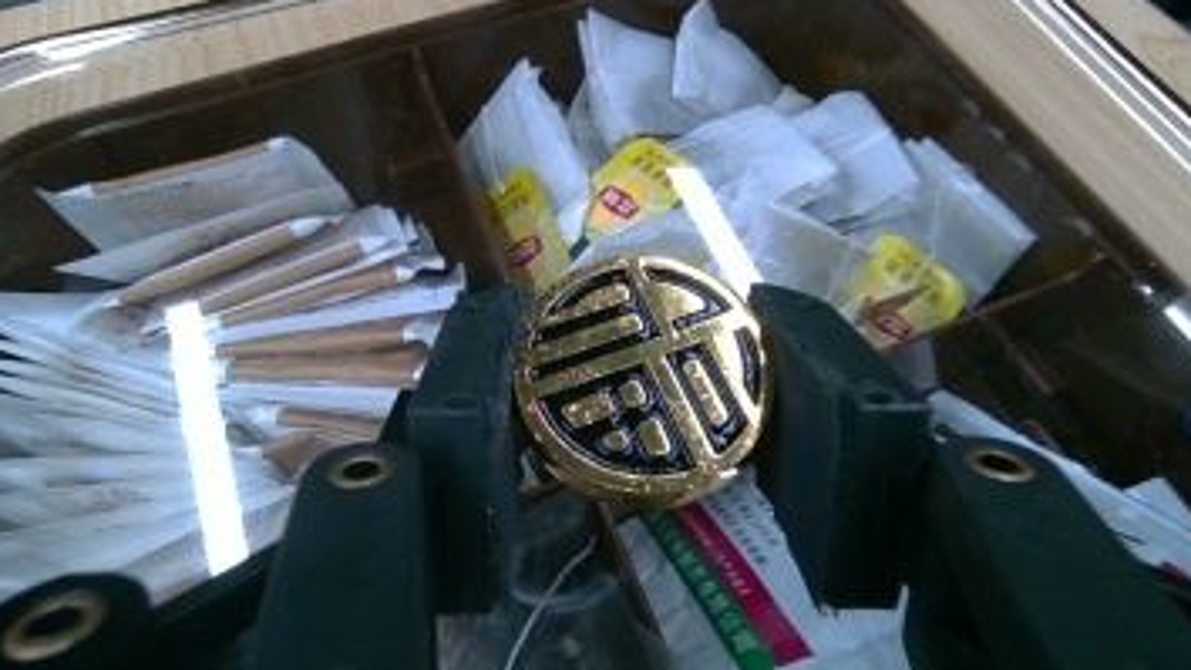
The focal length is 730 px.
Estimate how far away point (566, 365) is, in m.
0.088
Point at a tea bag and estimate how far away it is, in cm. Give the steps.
Pixel: (122, 210)
Endpoints: (58, 213), (328, 172)
Apparent size = √((328 − 58)² + (213 − 172)²) = 273 px
Physical size ≈ 6.6 cm
Distance = focal length × physical size / apparent size = 730 × 6.6 / 273 = 17.6 cm
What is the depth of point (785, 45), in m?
0.224
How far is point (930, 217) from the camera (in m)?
0.183
